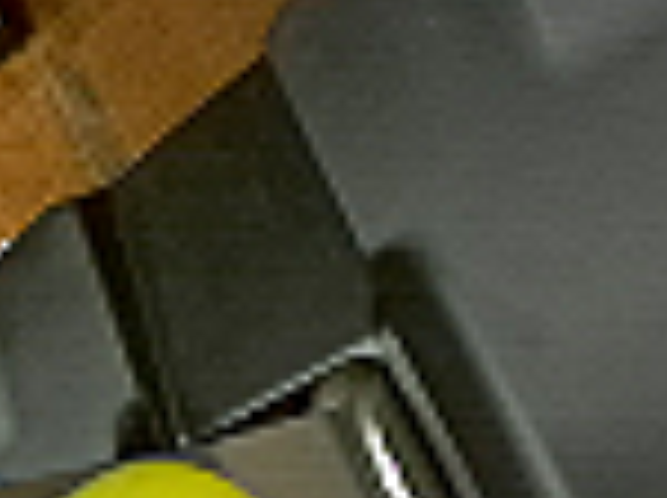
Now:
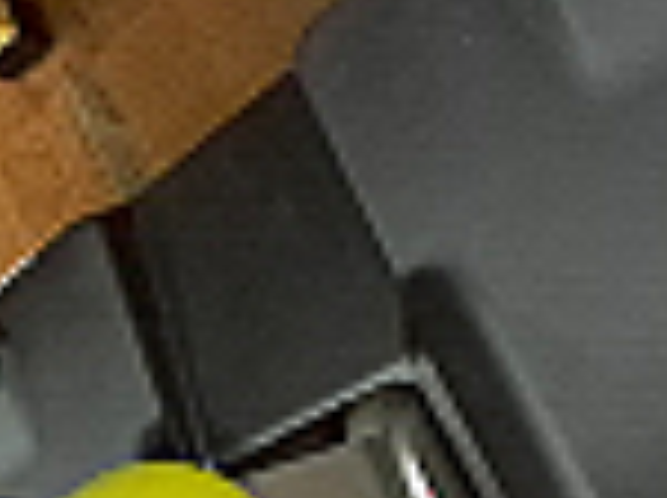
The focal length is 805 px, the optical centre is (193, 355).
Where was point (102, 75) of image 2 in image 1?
[82, 65]
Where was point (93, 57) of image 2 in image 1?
[73, 47]
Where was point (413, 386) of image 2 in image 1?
[377, 360]
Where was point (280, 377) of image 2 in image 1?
[252, 357]
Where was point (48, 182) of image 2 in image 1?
[30, 171]
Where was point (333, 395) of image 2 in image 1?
[306, 369]
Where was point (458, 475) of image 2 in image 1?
[422, 448]
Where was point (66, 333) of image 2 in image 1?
[44, 316]
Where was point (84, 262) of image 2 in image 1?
[62, 245]
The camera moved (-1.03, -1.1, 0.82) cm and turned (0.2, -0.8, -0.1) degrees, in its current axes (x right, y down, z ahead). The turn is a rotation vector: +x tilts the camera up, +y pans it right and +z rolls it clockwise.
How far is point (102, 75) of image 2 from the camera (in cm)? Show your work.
Match in image 1: (82, 65)
Lens distortion: small
Corrected for the turn = (82, 65) rotated by (-0.2, 0.8, 0.1) degrees = (94, 69)
Shift in x = 94 - 102 = -8 px, too small to triangulate
Estimated depth ~ 94.6 cm
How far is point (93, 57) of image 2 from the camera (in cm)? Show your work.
Match in image 1: (73, 47)
Lens distortion: small
Corrected for the turn = (73, 47) rotated by (-0.2, 0.8, 0.1) degrees = (85, 51)
Shift in x = 85 - 93 = -8 px, too small to triangulate
Estimated depth ~ 95.1 cm
